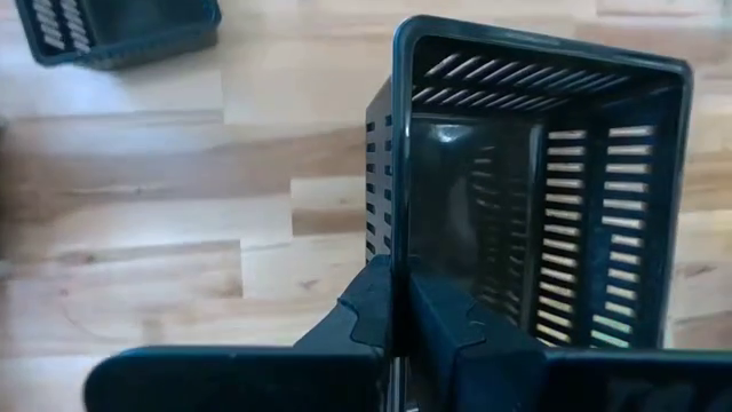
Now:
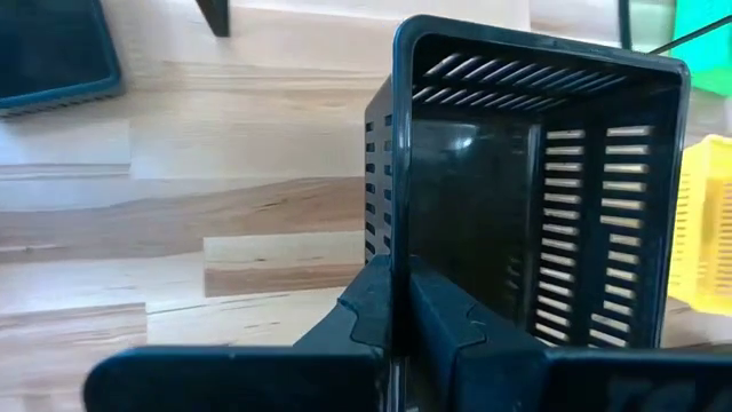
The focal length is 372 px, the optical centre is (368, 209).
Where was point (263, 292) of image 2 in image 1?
[346, 232]
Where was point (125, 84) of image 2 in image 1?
[219, 32]
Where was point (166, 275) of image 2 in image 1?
[257, 214]
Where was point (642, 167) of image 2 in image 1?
moved
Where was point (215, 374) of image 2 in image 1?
on the gripper
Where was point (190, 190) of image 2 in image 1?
[276, 134]
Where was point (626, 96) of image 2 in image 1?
moved
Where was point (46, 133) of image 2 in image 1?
[150, 83]
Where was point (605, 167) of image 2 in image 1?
moved
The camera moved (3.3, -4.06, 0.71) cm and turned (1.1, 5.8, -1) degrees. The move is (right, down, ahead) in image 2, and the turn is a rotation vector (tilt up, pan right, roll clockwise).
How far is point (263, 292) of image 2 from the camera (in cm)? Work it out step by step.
Match in image 1: (346, 232)
Lens distortion: small
Without the rotation = (346, 232) rotated by (-1.1, -5.8, 1) degrees = (307, 239)
Disparity in y = 239 - 292 = -53 px
Pixels from centre = 239 - 209 = 30 px
Depth = (focal length * move down - pixels from centre * move ahead) / disparity = (372 * (-4.06) - 30 * 0.71) / (-53) = (-1510.32 - 21.3) / (-53) = -1531.62 / (-53) = 28.9 cm
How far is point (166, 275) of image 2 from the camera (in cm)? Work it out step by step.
Match in image 1: (257, 214)
Lens distortion: small
Without the rotation = (257, 214) rotated by (-1.1, -5.8, 1) degrees = (214, 219)
Disparity in y = 219 - 275 = -56 px
Pixels from centre = 219 - 209 = 10 px
Depth = (focal length * move down - pixels from centre * move ahead) / disparity = (372 * (-4.06) - 10 * 0.71) / (-56) = (-1510.32 - 7.1) / (-56) = -1517.42 / (-56) = 27.1 cm
